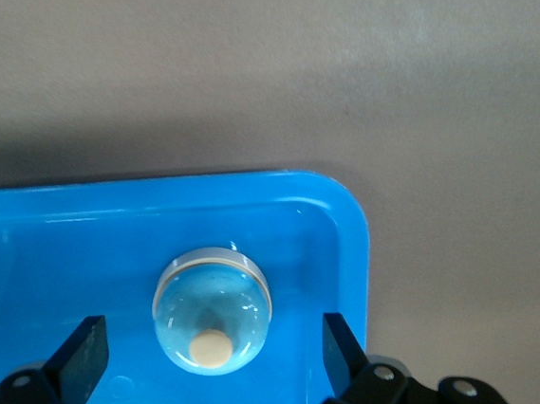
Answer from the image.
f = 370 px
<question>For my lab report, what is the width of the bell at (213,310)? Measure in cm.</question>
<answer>6.1</answer>
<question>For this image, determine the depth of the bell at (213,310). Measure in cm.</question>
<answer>17.4</answer>
